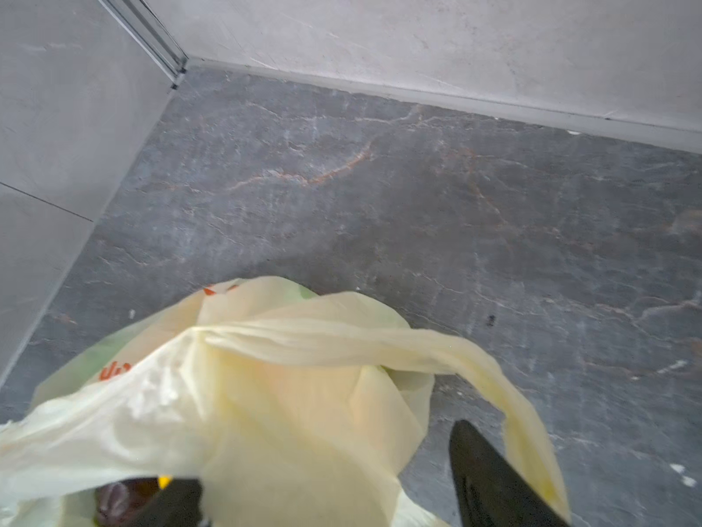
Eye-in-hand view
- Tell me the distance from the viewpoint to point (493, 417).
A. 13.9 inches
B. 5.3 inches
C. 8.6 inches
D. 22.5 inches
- C
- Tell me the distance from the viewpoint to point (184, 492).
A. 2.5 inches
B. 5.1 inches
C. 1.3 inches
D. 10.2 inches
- A
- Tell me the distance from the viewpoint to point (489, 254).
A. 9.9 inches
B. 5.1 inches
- A
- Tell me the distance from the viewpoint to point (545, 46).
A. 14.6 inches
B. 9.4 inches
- B
